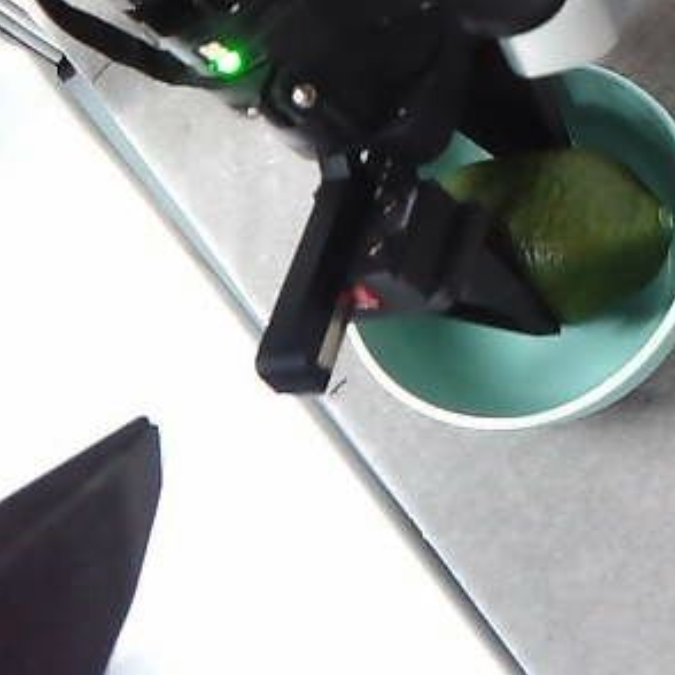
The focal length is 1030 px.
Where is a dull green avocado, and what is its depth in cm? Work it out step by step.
Pixel: (588, 233)
Opposite edges: (519, 155), (635, 288)
Span in the image = √((635 − 519)² + (288 − 155)²) = 176 px
Real span ≈ 5.4 cm
Depth = focal length × real span / span in the image = 1030 × 5.4 / 176 = 31.6 cm
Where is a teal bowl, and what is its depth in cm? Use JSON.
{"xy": [476, 377], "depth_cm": 33.9}
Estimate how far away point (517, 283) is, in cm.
29.2
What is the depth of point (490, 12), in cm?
20.8
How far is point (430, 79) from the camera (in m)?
0.248
